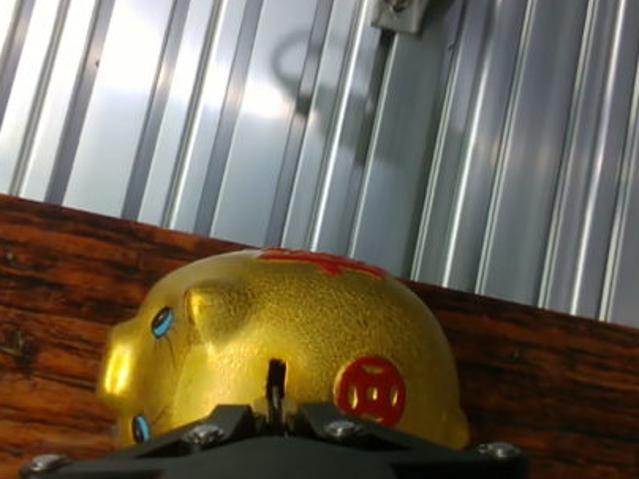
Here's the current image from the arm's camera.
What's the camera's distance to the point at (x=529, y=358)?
41.9 centimeters.
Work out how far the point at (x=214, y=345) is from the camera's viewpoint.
27.6 centimeters.
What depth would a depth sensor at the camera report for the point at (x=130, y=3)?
38.9 centimeters.
